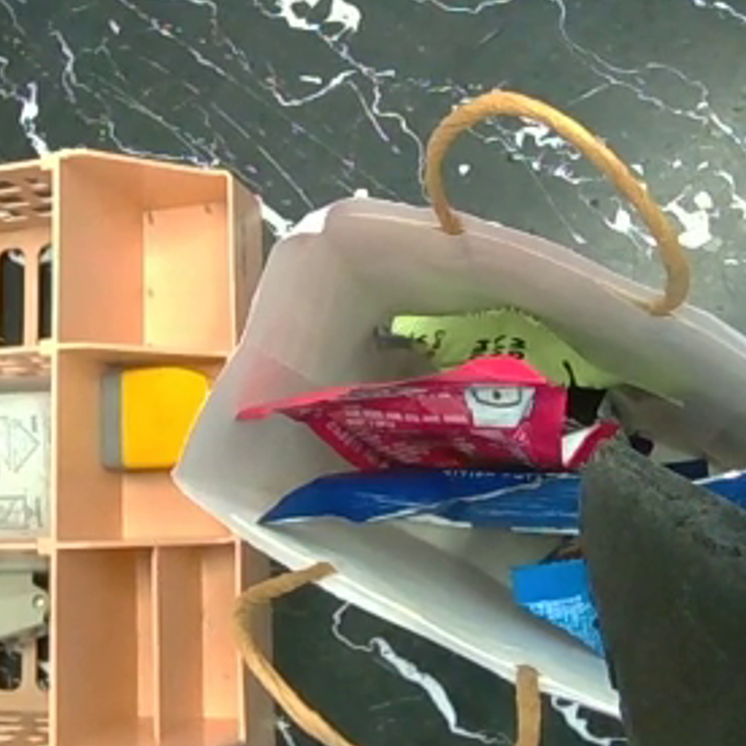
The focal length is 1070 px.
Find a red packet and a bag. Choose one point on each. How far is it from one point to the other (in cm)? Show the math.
Red packet: pixel (487, 414), depth: about 29.7 cm
Bag: pixel (366, 260), depth: about 30.9 cm
Offset across the image: about 5.5 cm
Depth offset = 30.9 - 29.7 = 1.2 cm
Total distance = sqrt(offset across the image^2 + depth offset^2) = sqrt(5.5^2 + 1.2^2) = 5.6 cm
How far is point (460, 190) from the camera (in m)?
0.484
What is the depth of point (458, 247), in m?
0.292
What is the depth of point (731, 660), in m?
0.098
